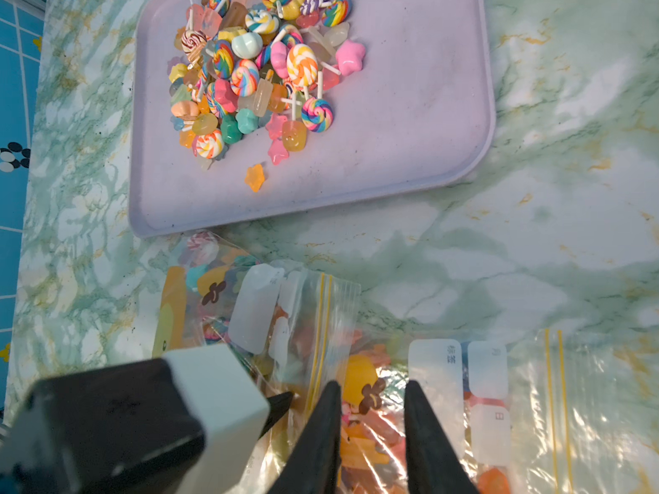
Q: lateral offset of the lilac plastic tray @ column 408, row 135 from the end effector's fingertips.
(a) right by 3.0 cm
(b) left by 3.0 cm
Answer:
(a) right by 3.0 cm
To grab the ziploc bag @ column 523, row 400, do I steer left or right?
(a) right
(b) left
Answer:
(a) right
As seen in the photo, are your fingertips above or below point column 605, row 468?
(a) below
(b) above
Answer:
(b) above
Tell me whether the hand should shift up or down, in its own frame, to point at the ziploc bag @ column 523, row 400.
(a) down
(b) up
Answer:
(a) down
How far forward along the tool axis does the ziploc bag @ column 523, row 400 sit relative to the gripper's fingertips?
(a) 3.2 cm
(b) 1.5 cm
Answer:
(a) 3.2 cm
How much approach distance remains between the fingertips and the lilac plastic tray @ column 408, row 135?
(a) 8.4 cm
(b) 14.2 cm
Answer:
(b) 14.2 cm
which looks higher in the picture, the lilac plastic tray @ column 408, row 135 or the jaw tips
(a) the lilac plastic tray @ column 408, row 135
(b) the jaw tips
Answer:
(a) the lilac plastic tray @ column 408, row 135
